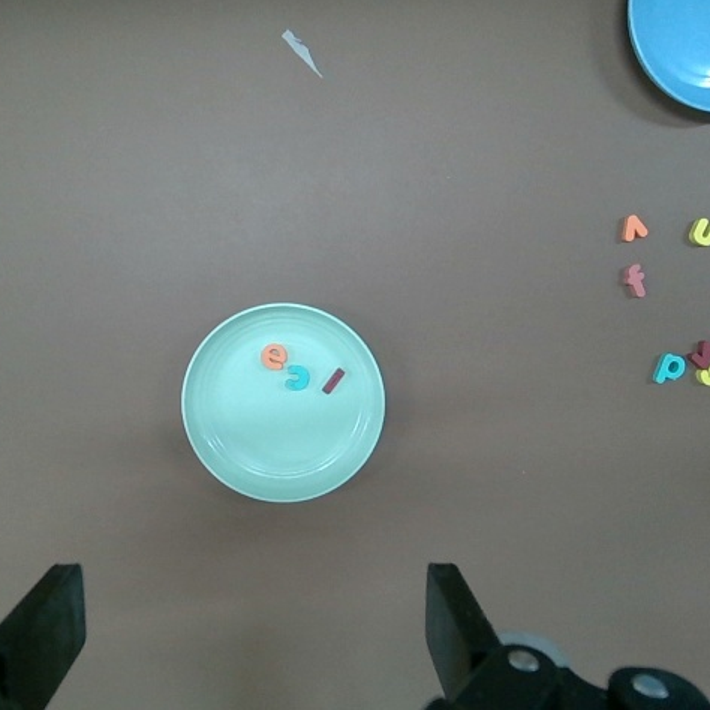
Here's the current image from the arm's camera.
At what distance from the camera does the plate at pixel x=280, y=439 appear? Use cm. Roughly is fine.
59

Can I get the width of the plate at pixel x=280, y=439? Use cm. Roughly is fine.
20

